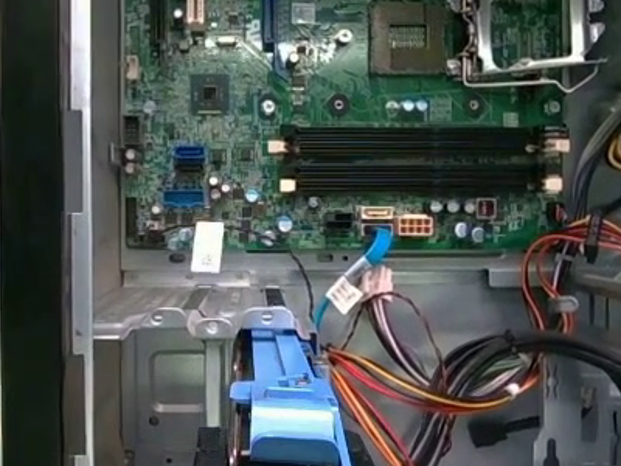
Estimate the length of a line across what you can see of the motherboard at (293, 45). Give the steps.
Physical span: about 23.9 cm
Edges: (124, 45), (561, 45)
Span in pixels = 561 - 124 = 437 px
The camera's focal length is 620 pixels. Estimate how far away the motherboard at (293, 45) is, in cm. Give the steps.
Depth = focal length * physical span / span in pixels = 620 * 23.9 / 437 = 33.9 cm
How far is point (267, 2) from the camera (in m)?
0.337
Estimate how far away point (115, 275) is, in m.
0.333
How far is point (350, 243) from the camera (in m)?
0.339
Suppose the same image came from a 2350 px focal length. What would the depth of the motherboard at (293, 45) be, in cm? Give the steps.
Depth = focal length * physical span / span in pixels = 2350 * 23.9 / 437 = 128.5 cm
